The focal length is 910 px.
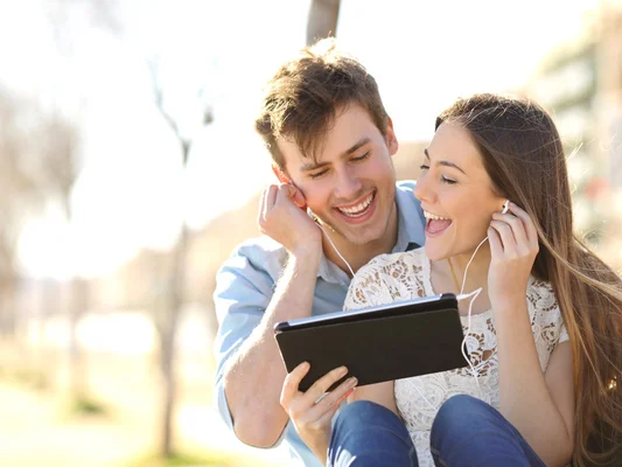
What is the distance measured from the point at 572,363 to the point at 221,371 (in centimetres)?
127

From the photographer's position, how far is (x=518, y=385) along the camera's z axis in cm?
291

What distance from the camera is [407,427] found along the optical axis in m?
3.19

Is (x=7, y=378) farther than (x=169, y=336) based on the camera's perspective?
Yes

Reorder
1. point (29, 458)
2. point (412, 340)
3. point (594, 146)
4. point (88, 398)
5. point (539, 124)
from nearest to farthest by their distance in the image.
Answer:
point (412, 340) → point (539, 124) → point (29, 458) → point (88, 398) → point (594, 146)

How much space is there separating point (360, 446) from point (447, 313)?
17.9 inches

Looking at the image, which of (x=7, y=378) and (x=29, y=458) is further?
(x=7, y=378)

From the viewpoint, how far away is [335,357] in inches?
105

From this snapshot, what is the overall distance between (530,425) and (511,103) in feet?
3.58

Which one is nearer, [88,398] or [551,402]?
[551,402]

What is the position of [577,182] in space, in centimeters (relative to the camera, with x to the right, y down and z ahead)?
(101, -19, 348)

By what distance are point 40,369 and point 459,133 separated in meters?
28.4

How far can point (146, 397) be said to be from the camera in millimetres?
21203

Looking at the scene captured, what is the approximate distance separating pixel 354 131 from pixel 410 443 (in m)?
1.33

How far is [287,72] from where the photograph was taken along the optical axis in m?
3.67

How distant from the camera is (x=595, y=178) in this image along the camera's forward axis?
25.2m

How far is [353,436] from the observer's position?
2648 mm

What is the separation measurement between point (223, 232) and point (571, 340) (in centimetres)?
2726

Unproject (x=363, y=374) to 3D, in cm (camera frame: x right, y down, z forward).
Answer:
(16, 42, 273)

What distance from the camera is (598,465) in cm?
292

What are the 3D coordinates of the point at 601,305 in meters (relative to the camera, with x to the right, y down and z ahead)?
(1.00, 0.25, 3.15)

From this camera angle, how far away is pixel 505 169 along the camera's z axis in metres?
3.04

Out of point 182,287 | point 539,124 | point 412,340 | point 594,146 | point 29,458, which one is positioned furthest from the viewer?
point 594,146
